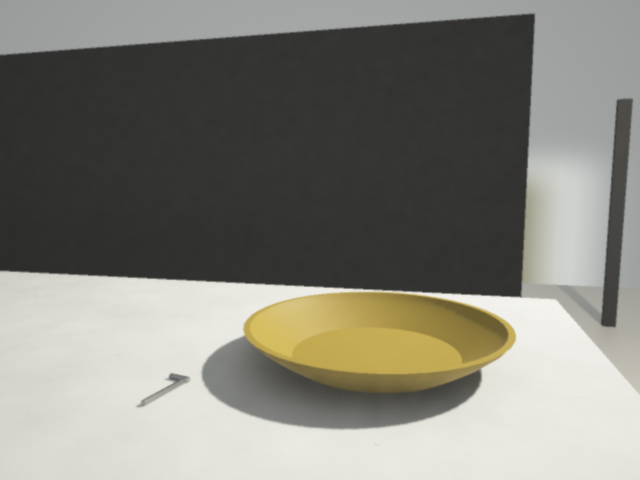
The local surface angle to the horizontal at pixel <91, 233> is 90°.
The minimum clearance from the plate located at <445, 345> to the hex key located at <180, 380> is 4 cm.
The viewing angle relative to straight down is 83°.
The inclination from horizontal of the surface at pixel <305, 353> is 0°.
